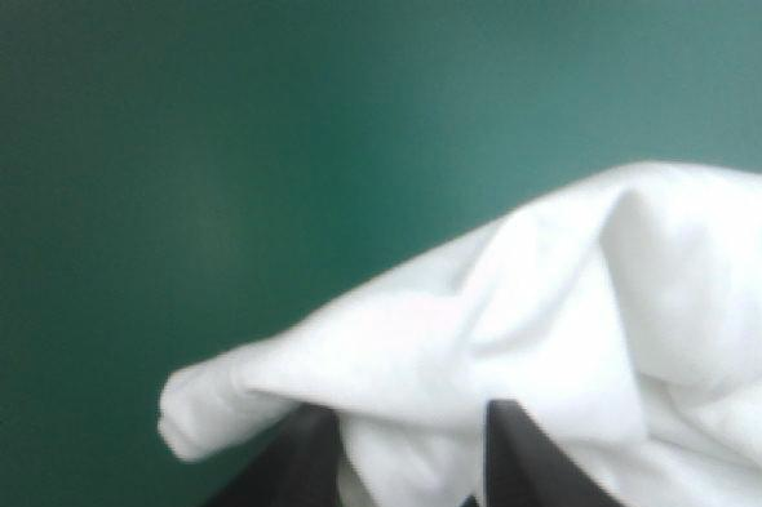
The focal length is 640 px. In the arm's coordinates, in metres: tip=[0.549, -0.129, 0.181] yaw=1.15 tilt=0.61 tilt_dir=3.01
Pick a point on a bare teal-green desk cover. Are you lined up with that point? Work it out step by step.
Bare teal-green desk cover: at (216, 164)
Going straight down, the gripper lands at: (472, 433)
Gap right in the image ≈ -0.095 m
Gap up in the image ≈ 0.107 m
Image right, in the arm's axes = (cos(yaw), sin(yaw)) = (cos(1.15), sin(1.15)) = (0.408, 0.913)
Image up, in the arm's axes = (-sin(yaw), cos(yaw)) = (-0.913, 0.408)
Move = gap right × image right + gap up × image up = -0.095 × (0.408, 0.913) + 0.107 × (-0.913, 0.408) = (-0.136, -0.043) m
Goal = tip + move = (0.549, -0.129) + (-0.136, -0.043) = (0.413, -0.172) m
Distance to move = √((-0.136)² + (-0.043)²) = 0.143 m
Lined up (within 0.02 m)? 0.143 ≥ 0.02, so no
